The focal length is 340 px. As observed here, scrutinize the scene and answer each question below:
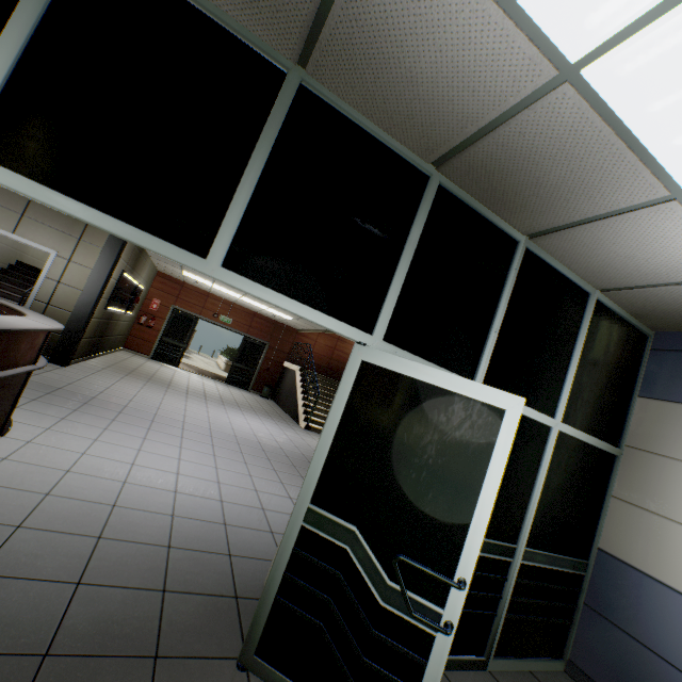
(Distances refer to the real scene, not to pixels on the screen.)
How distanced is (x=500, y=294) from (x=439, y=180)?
978 millimetres

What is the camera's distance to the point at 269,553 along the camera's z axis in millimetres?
3166

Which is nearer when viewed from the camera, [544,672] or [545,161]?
[545,161]

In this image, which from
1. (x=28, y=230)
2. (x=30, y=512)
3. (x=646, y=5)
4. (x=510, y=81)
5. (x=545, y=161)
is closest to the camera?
(x=646, y=5)

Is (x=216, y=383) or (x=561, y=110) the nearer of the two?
(x=561, y=110)

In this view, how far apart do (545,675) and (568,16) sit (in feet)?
14.7

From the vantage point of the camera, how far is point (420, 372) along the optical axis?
2041 millimetres

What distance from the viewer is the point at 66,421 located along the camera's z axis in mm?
4418

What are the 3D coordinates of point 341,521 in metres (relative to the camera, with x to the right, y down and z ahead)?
(0.00, 1.05, 1.97)

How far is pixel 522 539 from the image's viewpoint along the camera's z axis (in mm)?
2803

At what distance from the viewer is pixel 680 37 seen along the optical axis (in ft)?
4.04

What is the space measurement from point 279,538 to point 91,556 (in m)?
1.69

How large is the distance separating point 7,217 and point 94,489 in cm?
673

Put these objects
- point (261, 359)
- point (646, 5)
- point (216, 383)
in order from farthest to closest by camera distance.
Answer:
1. point (261, 359)
2. point (216, 383)
3. point (646, 5)

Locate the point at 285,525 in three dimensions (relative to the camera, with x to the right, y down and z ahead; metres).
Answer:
(-0.63, 2.07, 3.82)

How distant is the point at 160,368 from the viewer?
1187 cm

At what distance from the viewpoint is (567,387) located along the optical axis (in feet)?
9.71

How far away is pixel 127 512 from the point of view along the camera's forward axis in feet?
9.80

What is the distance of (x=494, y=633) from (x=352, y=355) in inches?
101

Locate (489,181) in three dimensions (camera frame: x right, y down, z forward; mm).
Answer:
(986, -1057, 2262)

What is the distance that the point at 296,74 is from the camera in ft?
6.38

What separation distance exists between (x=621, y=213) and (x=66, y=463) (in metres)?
5.09

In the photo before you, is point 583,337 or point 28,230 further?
point 28,230
